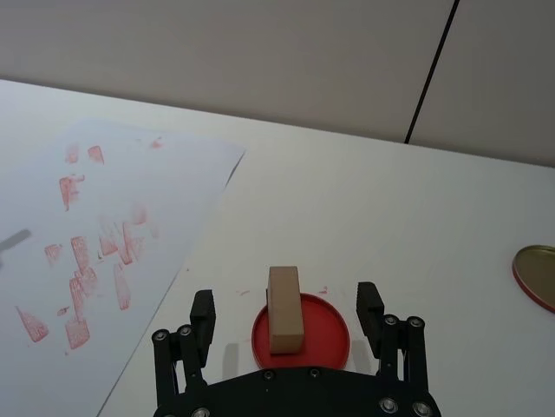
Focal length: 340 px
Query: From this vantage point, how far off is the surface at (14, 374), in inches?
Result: ~9.2 inches
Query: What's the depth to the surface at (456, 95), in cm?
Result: ~39.1 centimeters
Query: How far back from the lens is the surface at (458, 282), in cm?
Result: ~29.8 centimeters
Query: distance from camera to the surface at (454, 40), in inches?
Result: ~14.1 inches
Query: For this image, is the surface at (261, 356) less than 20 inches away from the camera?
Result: Yes
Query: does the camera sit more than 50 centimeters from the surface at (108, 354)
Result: No
